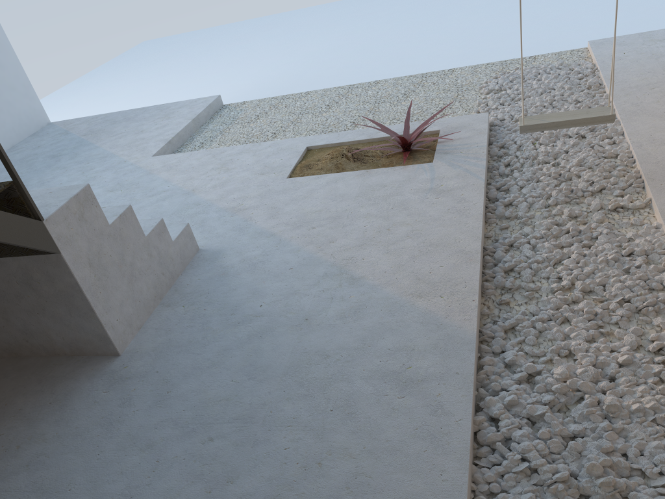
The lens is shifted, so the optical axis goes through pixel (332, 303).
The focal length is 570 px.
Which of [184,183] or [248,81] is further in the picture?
[248,81]

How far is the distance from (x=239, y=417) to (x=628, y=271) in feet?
5.97

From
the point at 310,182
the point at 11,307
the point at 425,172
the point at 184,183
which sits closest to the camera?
the point at 11,307

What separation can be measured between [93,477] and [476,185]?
97.3 inches

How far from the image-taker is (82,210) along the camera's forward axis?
2.52 metres

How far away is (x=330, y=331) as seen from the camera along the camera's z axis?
2.52 meters

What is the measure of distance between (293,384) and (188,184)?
2.55 metres

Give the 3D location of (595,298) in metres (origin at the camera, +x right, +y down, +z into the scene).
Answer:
(1.12, -0.02, 2.44)

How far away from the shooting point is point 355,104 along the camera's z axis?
5.33 metres

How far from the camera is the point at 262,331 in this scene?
2634 millimetres

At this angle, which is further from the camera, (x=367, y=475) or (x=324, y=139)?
(x=324, y=139)

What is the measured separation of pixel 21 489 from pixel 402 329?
1.61 metres

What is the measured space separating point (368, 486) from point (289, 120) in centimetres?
426

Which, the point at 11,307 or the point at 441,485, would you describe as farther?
the point at 11,307

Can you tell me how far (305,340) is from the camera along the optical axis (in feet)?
8.24

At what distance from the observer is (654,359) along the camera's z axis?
2142mm

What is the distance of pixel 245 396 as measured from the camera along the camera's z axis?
2.31 meters

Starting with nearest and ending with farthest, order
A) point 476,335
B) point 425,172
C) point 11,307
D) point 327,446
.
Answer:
point 327,446 < point 476,335 < point 11,307 < point 425,172

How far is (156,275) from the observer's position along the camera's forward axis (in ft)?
9.90

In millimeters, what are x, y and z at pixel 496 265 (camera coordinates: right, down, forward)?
(810, -189, 2833)

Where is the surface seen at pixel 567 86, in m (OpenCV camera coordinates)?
(1.81, -1.67, 4.42)

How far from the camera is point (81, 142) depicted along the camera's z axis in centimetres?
595

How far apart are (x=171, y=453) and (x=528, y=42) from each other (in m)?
7.86
